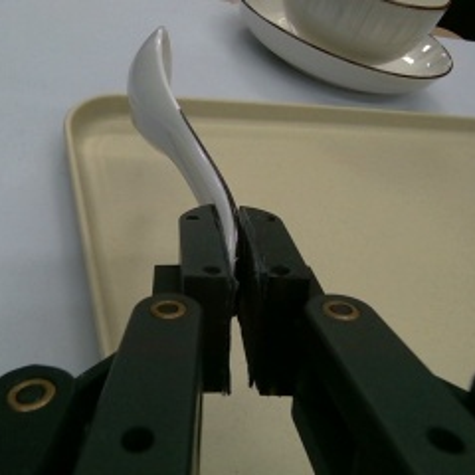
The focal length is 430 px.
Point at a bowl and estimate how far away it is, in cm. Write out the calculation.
Location: (369, 30)
Endpoints: (299, 31), (428, 31)
Span in the image = 428 - 299 = 129 px
Physical span: about 8.5 cm
Distance from the camera = focal length * physical span / span in the image = 430 * 8.5 / 129 = 28.3 cm
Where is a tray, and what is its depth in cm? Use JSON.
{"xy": [438, 208], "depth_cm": 24.1}
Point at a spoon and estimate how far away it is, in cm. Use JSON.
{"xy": [159, 117], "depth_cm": 14.2}
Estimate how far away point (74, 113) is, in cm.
19.9
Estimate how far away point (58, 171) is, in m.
0.194
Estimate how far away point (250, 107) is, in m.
0.245
